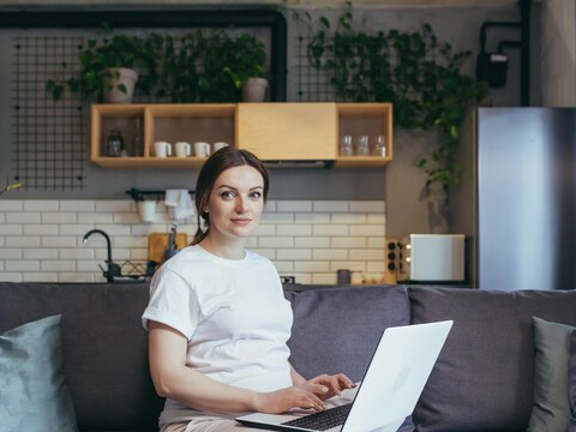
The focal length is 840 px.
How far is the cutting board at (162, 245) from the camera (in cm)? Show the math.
Edge pixels: (147, 243), (189, 243)
Physical size ≈ 27.5 cm
Size in pixels = 189 - 147 = 42 px
Distance from the camera = focal length × physical size / size in pixels = 840 × 27.5 / 42 = 550.0 cm
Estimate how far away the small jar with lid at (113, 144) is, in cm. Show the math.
Edge pixels: (115, 129), (115, 157)
Physical size ≈ 18.0 cm
Size in pixels = 157 - 129 = 28 px
Distance from the camera = focal length × physical size / size in pixels = 840 × 18.0 / 28 = 540.0 cm
